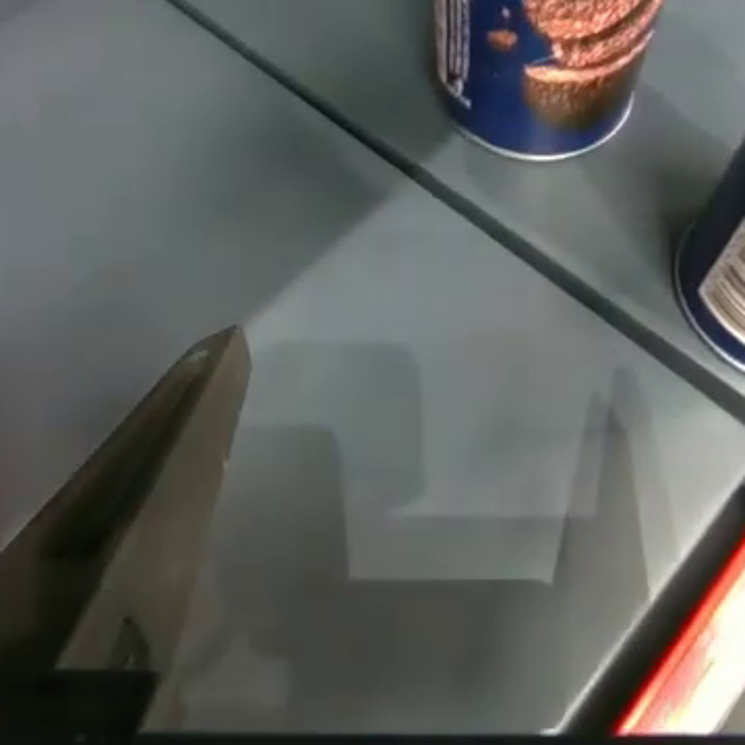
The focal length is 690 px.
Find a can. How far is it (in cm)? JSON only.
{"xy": [541, 58], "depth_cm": 19.5}
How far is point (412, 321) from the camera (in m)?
0.206
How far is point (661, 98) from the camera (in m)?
0.243
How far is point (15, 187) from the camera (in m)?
0.219
